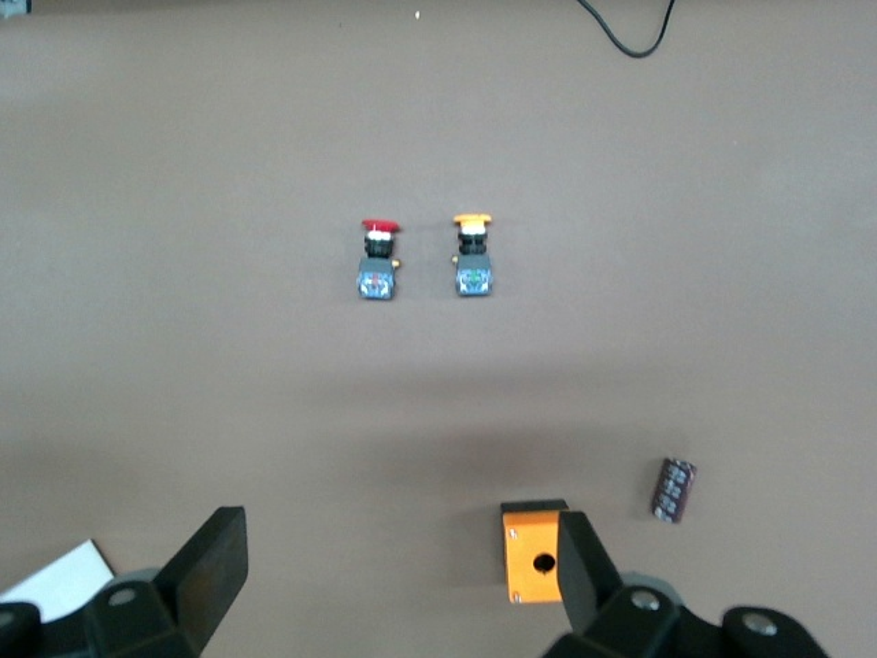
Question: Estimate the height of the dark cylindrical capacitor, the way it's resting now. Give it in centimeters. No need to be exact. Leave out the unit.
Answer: 3

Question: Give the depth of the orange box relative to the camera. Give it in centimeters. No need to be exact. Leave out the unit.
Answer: 52

